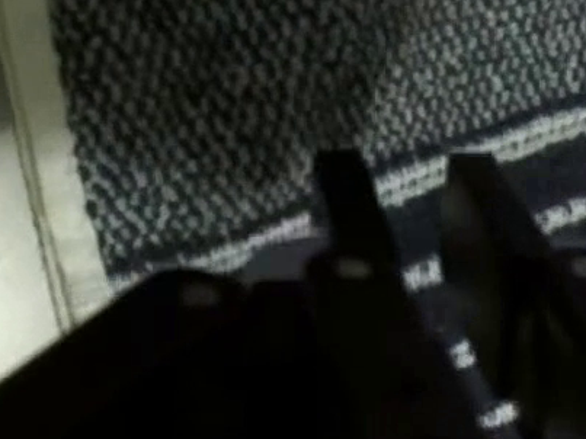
<question>Compute the depth of point <393, 54> in camera coordinates.</question>
<answer>0.206 m.</answer>
<question>Does point <66, 153> fall at a range of less than 0.1 m from the camera? (yes/no)</question>
<answer>No.</answer>
<question>What's the camera depth reading for point <570, 148>?</question>
<answer>0.234 m.</answer>
<question>Tell me how far into the scene point <154, 5> sits, measured from the camera.</question>
<answer>0.181 m.</answer>
